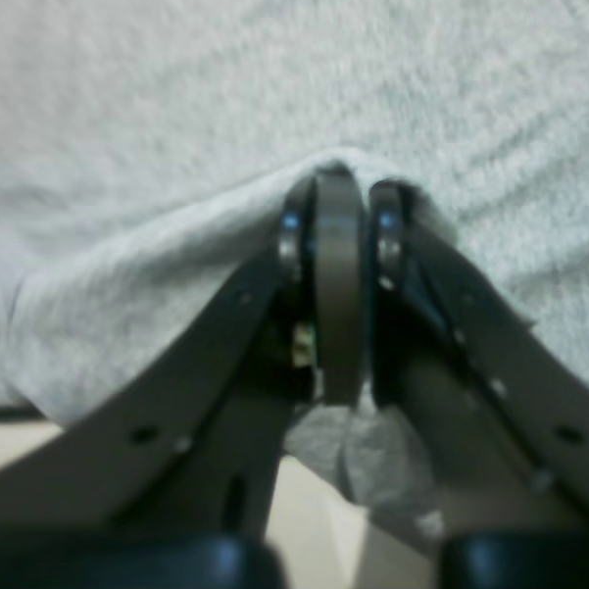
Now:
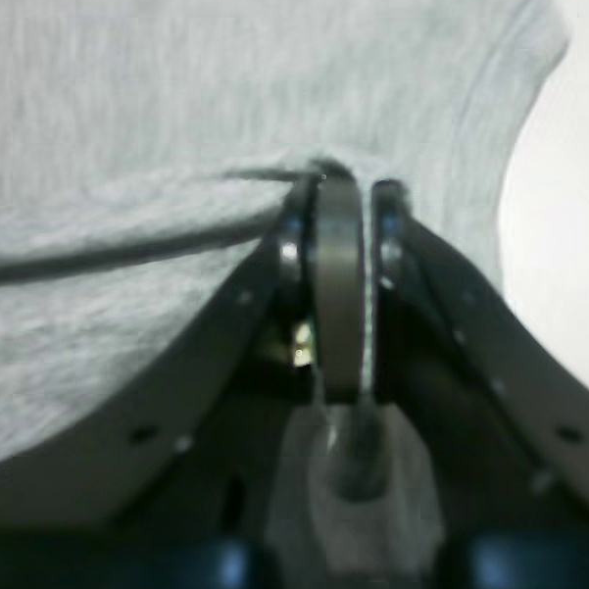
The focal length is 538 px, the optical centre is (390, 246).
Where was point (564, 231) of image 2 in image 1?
out of view
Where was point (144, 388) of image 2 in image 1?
on the gripper
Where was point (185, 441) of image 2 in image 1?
on the gripper
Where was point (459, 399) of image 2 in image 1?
on the gripper
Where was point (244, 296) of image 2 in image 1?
on the gripper
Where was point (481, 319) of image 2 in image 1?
on the gripper
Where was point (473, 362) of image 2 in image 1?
on the gripper
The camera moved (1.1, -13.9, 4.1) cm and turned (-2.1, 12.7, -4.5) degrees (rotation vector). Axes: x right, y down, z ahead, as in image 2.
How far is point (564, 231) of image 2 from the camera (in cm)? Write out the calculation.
Same point in image 1: out of view, so can't triangulate
Depth ≈ 16.2 cm
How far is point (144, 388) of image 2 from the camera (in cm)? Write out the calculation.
Same point in image 1: it moves with the camera, so can't triangulate
Depth ≈ 6.8 cm
